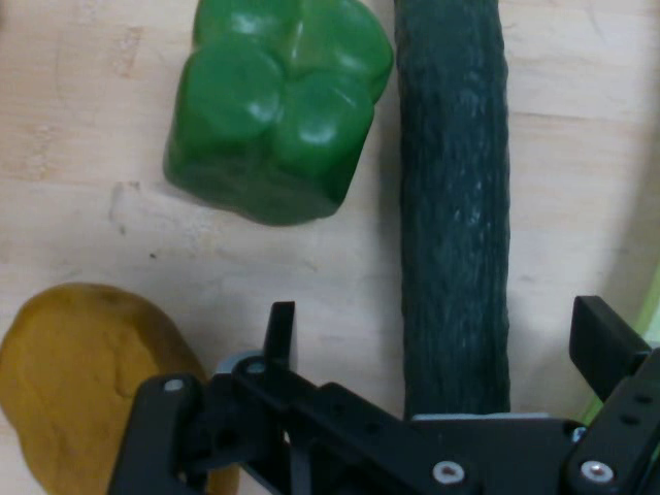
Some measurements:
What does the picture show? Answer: A robot gripper is over a light wooden surface with a green bell pepper, a dark green cucumber and a brown potato-like object on it.
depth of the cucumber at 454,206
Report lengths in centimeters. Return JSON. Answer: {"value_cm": 20.6}
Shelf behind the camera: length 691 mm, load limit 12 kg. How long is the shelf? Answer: The shelf is 691 mm long.
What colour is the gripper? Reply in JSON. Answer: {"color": "black"}
